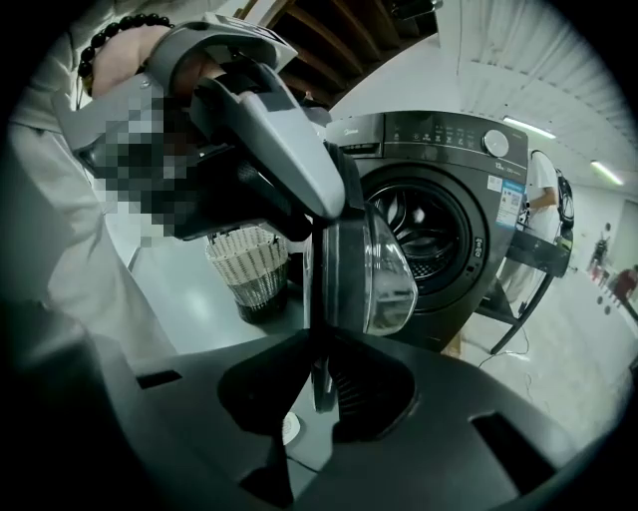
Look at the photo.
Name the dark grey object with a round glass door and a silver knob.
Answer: A front-loading washing machine.
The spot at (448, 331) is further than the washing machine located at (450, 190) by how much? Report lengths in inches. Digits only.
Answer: 5.0
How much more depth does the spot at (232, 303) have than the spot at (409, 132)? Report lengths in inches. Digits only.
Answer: 22.6
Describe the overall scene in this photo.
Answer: A fisheye view from a gripper shows an indoor room with a pale floor, a dark front-loading appliance and a light-coloured slatted basket. At the upper left, a hand wearing a dark beaded bracelet is by a grey device, part of which is pixelated. Other people are partly visible in the background on the right, under bright strip lights.
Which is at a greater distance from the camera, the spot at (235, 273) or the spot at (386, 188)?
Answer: spot at (235, 273)
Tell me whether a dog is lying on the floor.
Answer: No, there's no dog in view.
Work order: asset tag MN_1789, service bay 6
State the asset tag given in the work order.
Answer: MN_1789
